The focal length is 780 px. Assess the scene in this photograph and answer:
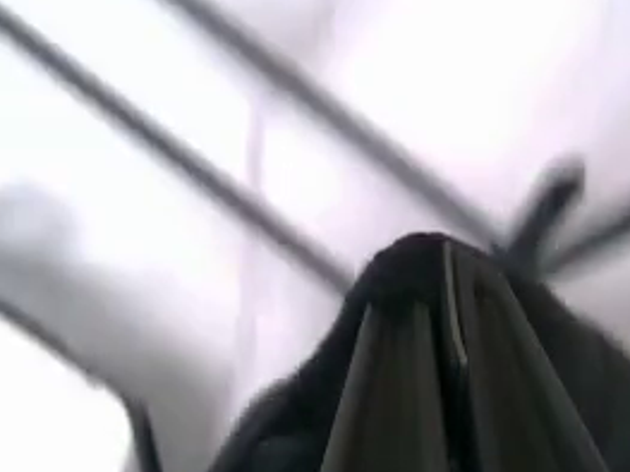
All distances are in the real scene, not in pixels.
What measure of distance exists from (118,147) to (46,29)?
0.481ft

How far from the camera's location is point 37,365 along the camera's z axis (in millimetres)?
509

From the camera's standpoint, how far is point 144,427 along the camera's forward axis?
1.710ft

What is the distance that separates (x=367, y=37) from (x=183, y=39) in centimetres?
20.1

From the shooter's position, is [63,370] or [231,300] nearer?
[63,370]

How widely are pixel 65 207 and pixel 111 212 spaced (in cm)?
4.4

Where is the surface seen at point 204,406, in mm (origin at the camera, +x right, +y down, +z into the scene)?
(-107, 166, 755)

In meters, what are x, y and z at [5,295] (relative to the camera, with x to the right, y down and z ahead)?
(-0.296, 0.058, 0.763)

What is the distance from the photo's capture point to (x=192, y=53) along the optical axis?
85.2cm

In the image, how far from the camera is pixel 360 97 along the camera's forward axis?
0.863 metres

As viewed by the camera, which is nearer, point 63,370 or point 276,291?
point 63,370

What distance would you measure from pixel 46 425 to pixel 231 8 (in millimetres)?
529

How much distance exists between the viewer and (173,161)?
81.9 centimetres

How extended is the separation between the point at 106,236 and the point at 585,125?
1.777ft

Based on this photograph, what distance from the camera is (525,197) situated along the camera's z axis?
857mm

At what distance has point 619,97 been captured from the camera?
0.901 metres

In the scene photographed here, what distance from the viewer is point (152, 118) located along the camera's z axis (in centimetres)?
82.8

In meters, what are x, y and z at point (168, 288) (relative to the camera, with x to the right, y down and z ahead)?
(-0.145, 0.053, 0.783)

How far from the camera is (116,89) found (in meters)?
0.832

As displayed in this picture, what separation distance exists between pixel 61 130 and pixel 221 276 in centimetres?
21.9
